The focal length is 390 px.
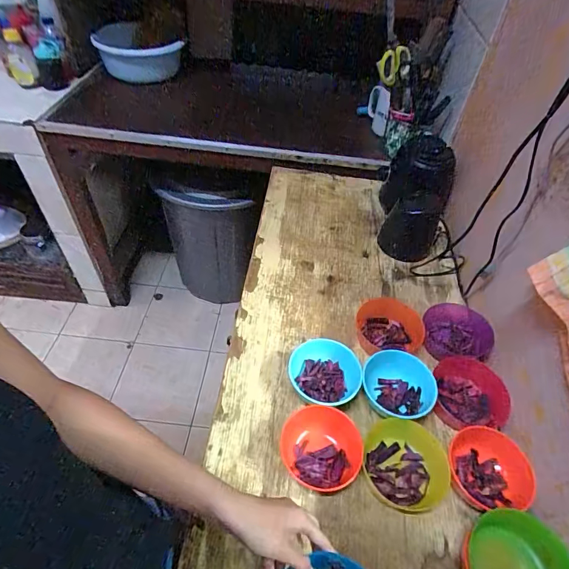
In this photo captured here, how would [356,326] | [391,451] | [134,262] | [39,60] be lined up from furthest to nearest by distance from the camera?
[134,262] > [39,60] > [356,326] > [391,451]

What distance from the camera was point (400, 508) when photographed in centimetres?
52.0

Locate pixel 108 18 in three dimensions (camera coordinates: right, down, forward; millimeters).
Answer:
(-445, -671, 982)

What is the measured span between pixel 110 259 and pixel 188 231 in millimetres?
292

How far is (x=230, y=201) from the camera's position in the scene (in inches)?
45.52

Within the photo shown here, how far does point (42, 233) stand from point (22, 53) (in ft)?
1.71

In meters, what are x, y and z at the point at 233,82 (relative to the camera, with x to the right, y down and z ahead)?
(-0.136, -0.533, 1.029)

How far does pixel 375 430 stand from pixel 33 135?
1.09 meters

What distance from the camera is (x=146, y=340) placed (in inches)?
58.10

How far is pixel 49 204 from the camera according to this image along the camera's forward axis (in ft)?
3.89

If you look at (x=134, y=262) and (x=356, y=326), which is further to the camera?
(x=134, y=262)

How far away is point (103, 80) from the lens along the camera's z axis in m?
1.11

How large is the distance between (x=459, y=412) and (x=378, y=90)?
778 millimetres

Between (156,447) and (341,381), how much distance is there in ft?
1.06

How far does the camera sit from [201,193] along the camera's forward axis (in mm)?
1155

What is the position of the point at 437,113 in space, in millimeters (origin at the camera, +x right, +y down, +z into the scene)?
(385, -433, 982)

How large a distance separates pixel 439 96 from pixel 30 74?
3.548 ft

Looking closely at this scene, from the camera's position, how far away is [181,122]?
1159mm

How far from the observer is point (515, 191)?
643mm

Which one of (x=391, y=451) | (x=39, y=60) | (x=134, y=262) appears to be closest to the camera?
(x=391, y=451)

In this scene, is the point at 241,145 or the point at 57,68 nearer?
the point at 241,145

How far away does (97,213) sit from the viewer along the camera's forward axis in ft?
4.03
